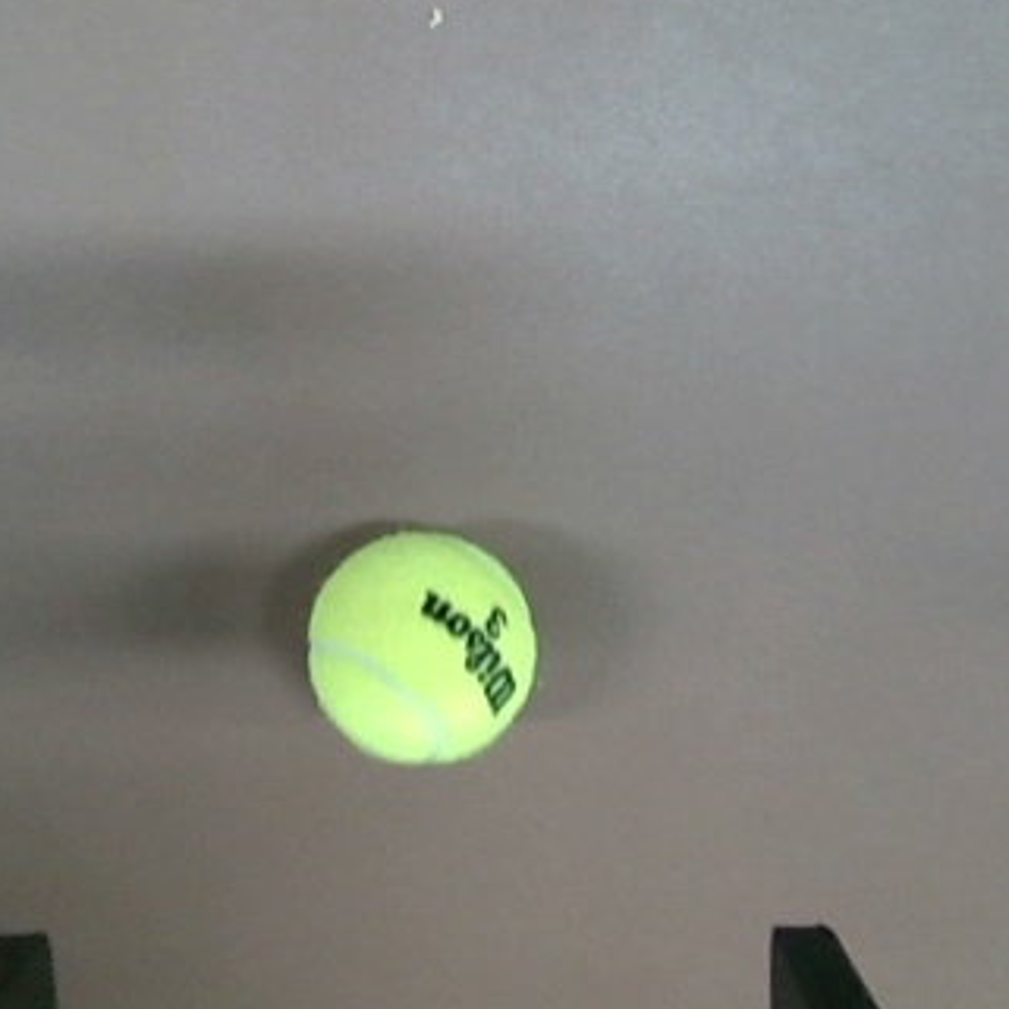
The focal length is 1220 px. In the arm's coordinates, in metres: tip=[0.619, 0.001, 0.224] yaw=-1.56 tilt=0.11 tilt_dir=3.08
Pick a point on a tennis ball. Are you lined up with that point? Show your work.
Tennis ball: at (419, 639)
Where the gripper would land: (455, 571)
Offset right in the picture ≈ -0.009 m
Offset up in the picture ≈ -0.016 m
Picture right, in the arm's axes = (cos(yaw), sin(yaw)) = (cos(-1.56), sin(-1.56)) = (0.011, -1.000)
Picture up, in the arm's axes = (-sin(yaw), cos(yaw)) = (1.000, 0.011)
Move = offset right · picture right + offset up · picture up = -0.009 · (0.011, -1.000) + (-0.016) · (1.000, 0.011) = (-0.016, 0.009) m
Goal = tip + move = (0.619, 0.001) + (-0.016, 0.009) = (0.603, 0.010) m
Length of the move = √((-0.016)² + 0.009²) = 0.018 m
Lined up (within 0.02 m)? 0.018 < 0.02, so yes
